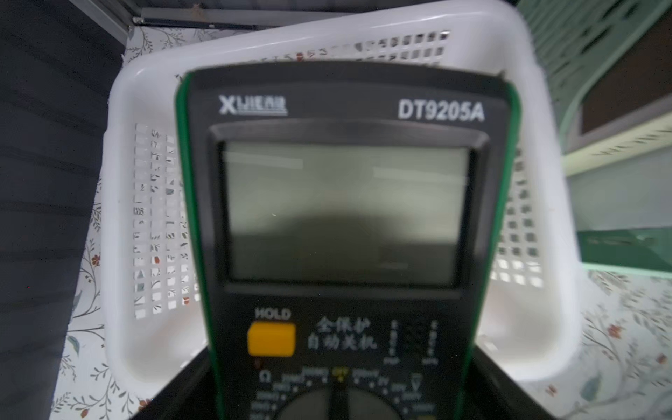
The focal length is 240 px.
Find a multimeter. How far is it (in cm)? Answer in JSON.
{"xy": [346, 165], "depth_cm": 5.8}
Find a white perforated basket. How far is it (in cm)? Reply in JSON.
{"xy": [472, 35], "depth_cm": 19.6}
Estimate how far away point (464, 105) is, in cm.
5.4
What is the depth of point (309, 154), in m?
0.057
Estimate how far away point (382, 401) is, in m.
0.062
